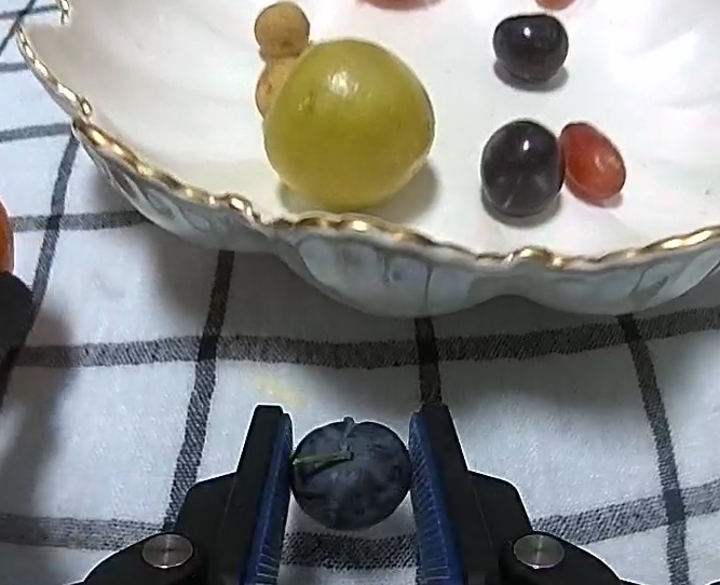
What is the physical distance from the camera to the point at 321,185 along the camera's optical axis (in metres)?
0.179

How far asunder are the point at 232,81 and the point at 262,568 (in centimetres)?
20.1

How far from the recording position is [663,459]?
0.153 m

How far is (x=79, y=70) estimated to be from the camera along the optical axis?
179 mm

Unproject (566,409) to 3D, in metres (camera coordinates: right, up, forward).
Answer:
(0.053, -0.031, 0.165)

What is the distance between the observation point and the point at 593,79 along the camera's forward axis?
0.799 feet

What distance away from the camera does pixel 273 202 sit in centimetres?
19.8

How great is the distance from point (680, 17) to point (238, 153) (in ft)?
0.635

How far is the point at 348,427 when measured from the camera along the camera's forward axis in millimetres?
120

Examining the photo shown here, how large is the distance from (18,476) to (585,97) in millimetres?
229

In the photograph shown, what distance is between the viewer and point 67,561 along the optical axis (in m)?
0.141

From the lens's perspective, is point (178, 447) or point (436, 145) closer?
point (178, 447)

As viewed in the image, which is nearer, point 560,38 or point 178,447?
point 178,447

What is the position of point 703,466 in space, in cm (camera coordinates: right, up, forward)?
(8.8, -4.6, 15.0)

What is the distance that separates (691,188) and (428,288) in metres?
0.119

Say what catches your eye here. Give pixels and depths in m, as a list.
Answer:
- bowl (147, 21): 0.231 m
- small dark blue plum (349, 471): 0.112 m

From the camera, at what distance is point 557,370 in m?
0.172

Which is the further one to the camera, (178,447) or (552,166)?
(552,166)
